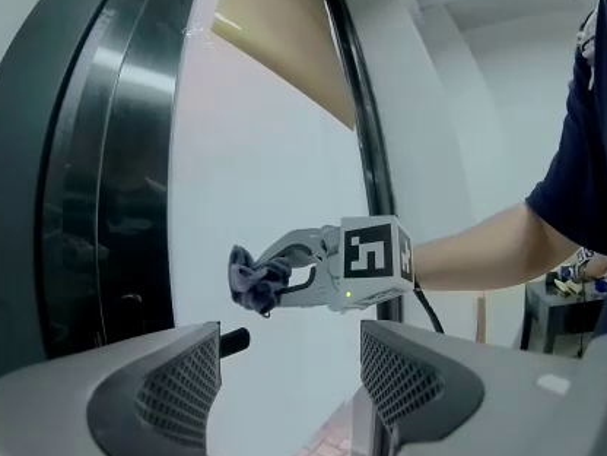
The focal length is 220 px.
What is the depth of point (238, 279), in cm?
27.1
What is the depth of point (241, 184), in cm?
34.6
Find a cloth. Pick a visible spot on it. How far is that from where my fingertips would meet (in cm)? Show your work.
Where the fingertips would meet: pixel (301, 324), depth ~ 11.0 cm
Cloth: pixel (253, 285), depth ~ 26.8 cm
Ahead = object depth - fingertip depth = 26.8 - 11.0 = 15.8 cm
Right of the fingertips ~ -5.0 cm
Down from the fingertips ~ 2.6 cm
Distance = sqrt(ahead**2 + right**2 + down**2) = sqrt(15.8**2 + (-5.0)**2 + 2.6**2) = 16.8 cm
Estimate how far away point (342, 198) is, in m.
0.61
